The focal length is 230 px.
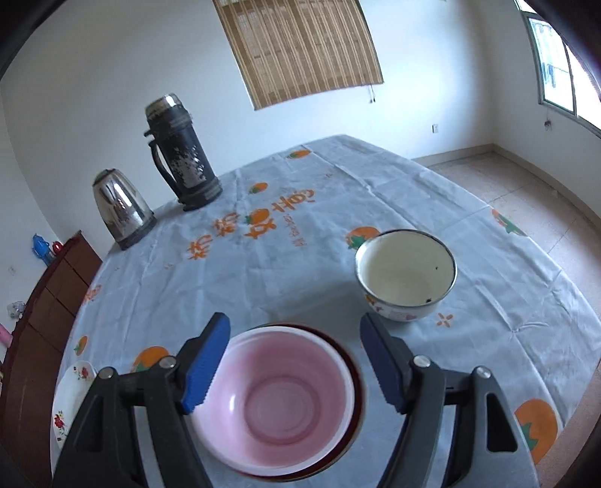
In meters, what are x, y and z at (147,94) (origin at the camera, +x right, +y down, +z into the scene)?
(-1.149, -1.277, 1.185)

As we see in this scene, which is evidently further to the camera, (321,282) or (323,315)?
(321,282)

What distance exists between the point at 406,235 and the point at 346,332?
0.13 metres

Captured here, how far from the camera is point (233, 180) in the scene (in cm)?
67.3

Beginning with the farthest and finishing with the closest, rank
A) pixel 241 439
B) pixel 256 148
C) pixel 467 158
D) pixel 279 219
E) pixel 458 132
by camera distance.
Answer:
pixel 467 158
pixel 458 132
pixel 256 148
pixel 279 219
pixel 241 439

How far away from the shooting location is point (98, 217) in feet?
5.44

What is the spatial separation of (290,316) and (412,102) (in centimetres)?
239.4

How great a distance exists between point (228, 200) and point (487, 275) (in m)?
0.57

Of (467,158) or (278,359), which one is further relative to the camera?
(467,158)

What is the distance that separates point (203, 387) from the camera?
2.94 inches

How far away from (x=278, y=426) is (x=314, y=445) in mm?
49

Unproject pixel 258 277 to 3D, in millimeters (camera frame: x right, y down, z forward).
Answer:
(-50, 30, 322)

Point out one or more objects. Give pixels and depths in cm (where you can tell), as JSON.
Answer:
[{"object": "floral plate", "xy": [70, 398]}, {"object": "white enamel bowl", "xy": [406, 274], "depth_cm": 25.1}, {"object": "counter", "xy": [263, 270], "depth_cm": 33.0}, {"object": "pink bowl", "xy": [278, 405], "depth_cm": 16.7}, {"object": "dark red bowl", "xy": [357, 383], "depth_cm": 13.1}, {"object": "steel kettle", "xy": [122, 208], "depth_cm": 53.3}]

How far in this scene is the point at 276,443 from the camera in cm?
13.5

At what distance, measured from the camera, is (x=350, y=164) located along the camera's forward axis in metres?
0.53

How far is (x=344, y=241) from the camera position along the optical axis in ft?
1.07

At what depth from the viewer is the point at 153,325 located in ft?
1.00

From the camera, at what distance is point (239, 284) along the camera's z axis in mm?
323
